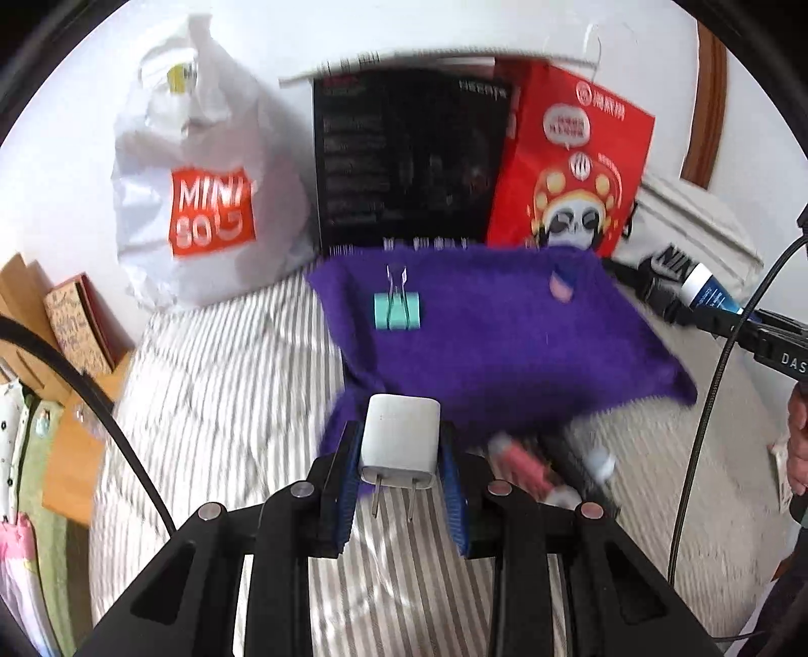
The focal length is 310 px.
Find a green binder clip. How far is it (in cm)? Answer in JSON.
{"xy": [397, 311], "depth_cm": 28.0}
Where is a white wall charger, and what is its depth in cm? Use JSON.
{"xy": [402, 427], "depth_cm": 10.2}
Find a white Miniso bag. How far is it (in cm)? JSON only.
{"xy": [211, 208], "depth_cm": 20.8}
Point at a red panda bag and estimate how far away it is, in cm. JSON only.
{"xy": [573, 160], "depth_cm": 28.2}
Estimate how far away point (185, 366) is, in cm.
24.7
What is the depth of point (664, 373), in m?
0.217
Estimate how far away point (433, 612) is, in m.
0.134
